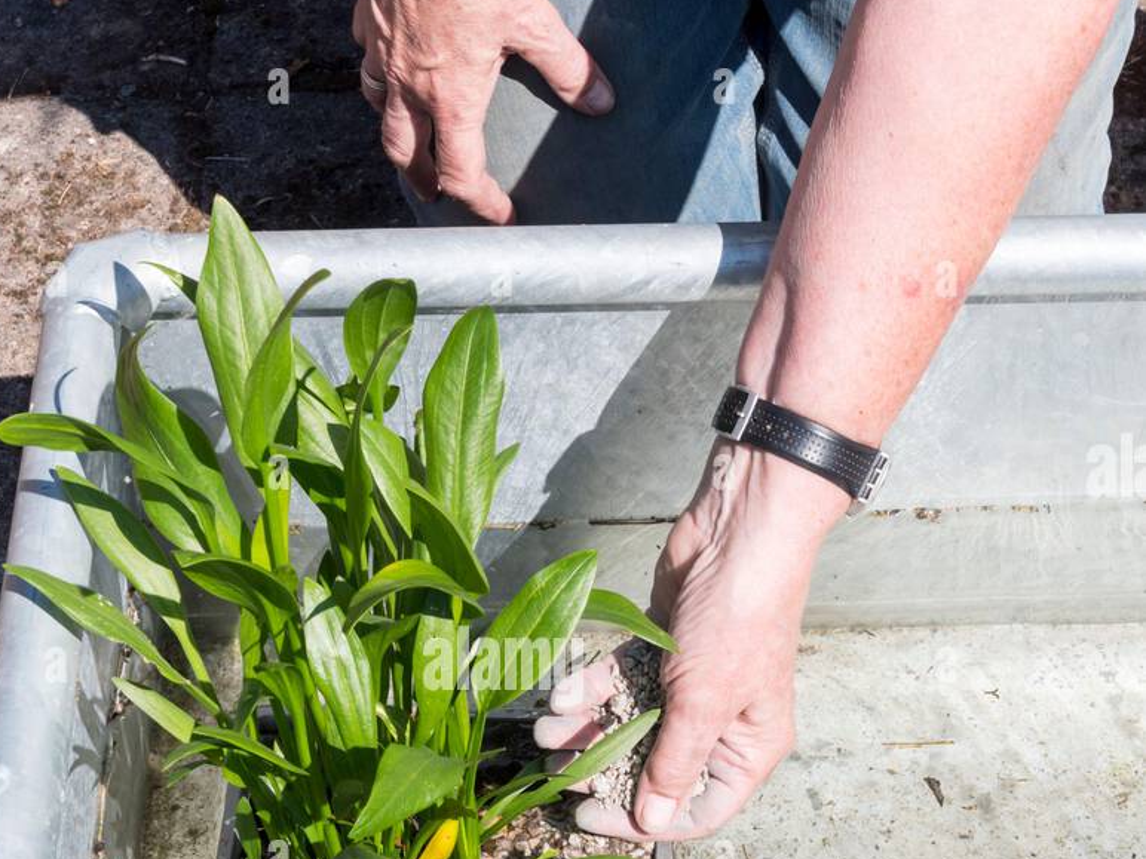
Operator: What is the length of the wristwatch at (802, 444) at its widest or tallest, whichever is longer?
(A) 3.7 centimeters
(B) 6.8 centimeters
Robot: (B)
